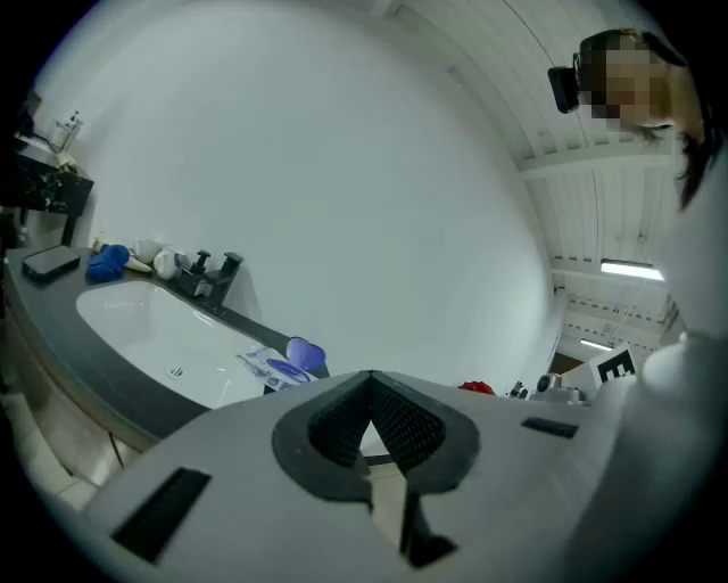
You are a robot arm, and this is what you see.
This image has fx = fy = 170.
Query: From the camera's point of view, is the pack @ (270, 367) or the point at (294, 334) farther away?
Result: the point at (294, 334)
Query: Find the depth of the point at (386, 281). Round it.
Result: 71 cm
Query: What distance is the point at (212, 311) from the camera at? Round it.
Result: 41 cm
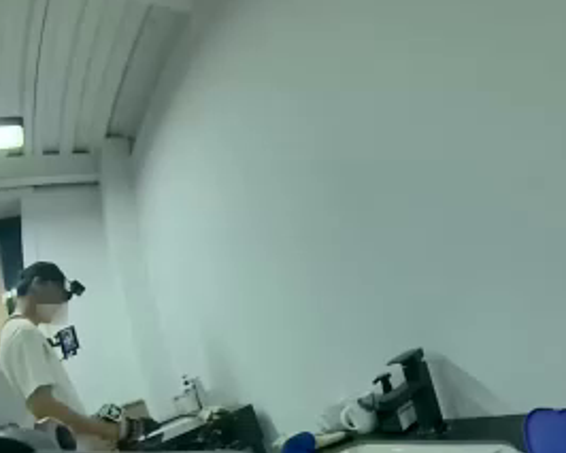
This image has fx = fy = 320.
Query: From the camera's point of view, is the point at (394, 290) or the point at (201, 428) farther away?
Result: the point at (201, 428)
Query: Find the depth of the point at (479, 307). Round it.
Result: 52 cm
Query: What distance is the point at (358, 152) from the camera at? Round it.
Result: 79 cm
